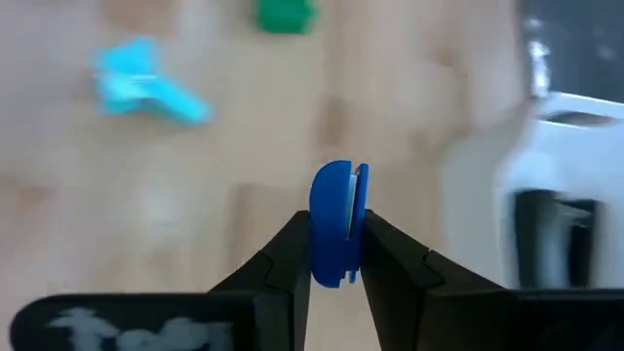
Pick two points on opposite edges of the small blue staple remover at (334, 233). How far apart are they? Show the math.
Actual span ~ 4.0 cm
Opposite edges: (330, 286), (341, 160)
Span in pixels = sqrt((341 - 330)**2 + (286 - 160)**2) = 126 px
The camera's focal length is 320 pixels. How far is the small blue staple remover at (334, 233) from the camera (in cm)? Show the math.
Depth = focal length * actual span / span in pixels = 320 * 4.0 / 126 = 10.2 cm
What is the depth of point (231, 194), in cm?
18.3
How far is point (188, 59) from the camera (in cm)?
18.5
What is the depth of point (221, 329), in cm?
3.4
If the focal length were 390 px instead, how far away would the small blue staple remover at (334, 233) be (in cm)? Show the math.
Depth = focal length * actual span / span in pixels = 390 * 4.0 / 126 = 12.4 cm
